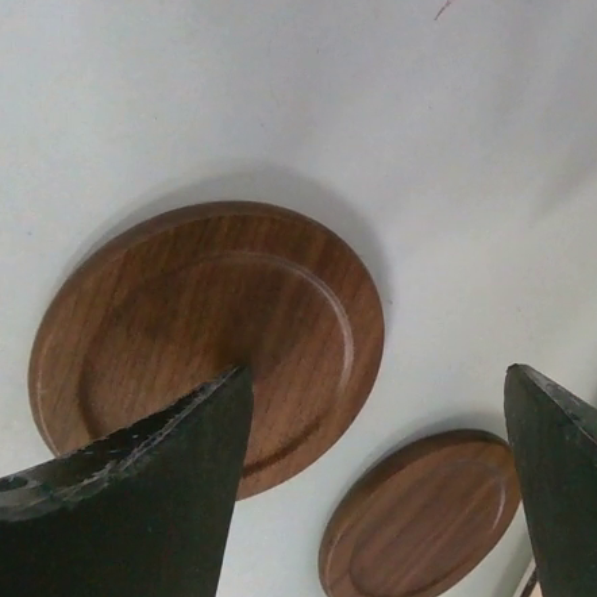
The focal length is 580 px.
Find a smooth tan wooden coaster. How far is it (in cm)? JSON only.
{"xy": [227, 285], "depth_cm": 14.1}
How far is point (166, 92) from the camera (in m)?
0.119
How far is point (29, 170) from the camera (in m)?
0.114
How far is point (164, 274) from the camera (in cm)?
13.3
